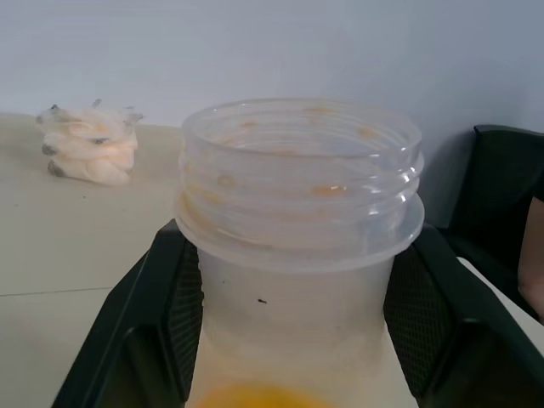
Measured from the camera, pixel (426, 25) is 28 in away.
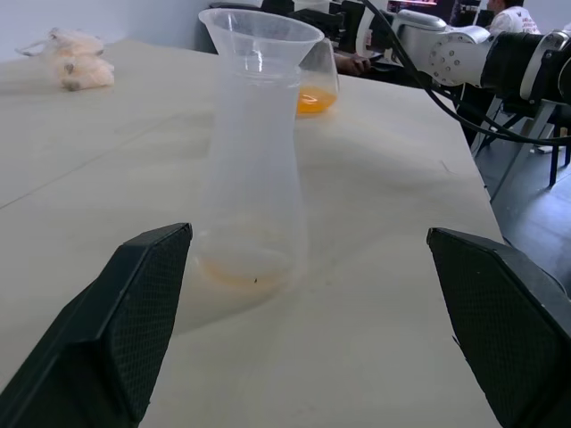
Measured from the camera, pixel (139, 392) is 3 in away.
